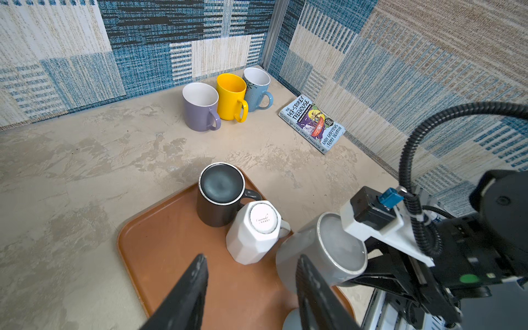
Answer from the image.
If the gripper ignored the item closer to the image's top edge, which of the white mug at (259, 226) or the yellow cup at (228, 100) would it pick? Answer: The white mug.
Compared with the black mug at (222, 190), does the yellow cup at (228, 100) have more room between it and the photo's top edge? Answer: No.
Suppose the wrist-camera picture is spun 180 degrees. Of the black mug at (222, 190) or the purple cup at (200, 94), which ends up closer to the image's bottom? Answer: The purple cup.
